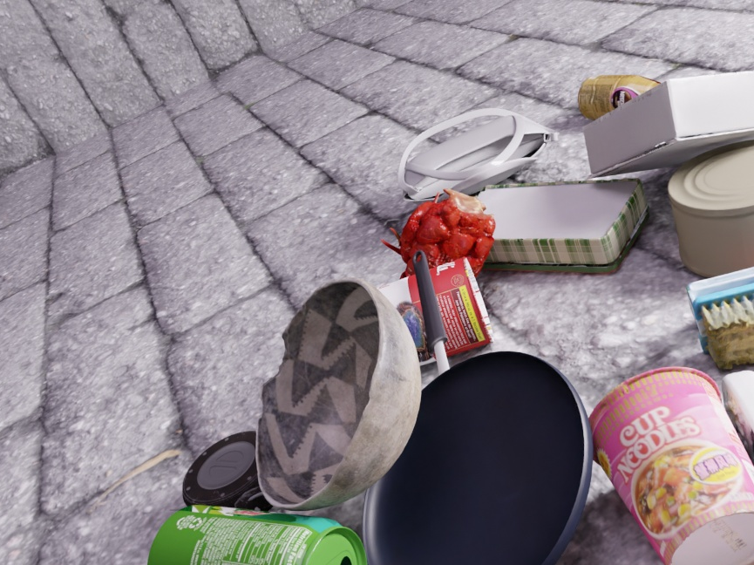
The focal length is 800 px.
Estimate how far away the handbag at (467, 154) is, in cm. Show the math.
Edge pixels: (405, 197), (550, 128)
Actual size ≈ 19.5 cm
Apparent size = √((550 − 405)² + (197 − 128)²) = 161 px
Depth = focal length × actual size ÷ apparent size = 800 × 19.5 ÷ 161 = 96.9 cm
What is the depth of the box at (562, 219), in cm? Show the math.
Edge pixels: (486, 209), (646, 201)
Actual size ≈ 17.3 cm
Apparent size = √((646 − 486)² + (209 − 201)²) = 160 px
Depth = focal length × actual size ÷ apparent size = 800 × 17.3 ÷ 160 = 86.5 cm
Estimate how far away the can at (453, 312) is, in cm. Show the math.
Edge pixels: (380, 290), (468, 260)
Actual size ≈ 8.9 cm
Apparent size = √((468 − 380)² + (290 − 260)²) = 93 px
Depth = focal length × actual size ÷ apparent size = 800 × 8.9 ÷ 93 = 76.6 cm
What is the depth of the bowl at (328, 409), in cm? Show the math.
Edge pixels: (356, 279), (324, 507)
Actual size ≈ 17.6 cm
Apparent size = √((356 − 324)² + (507 − 279)²) = 230 px
Depth = focal length × actual size ÷ apparent size = 800 × 17.6 ÷ 230 = 61.2 cm
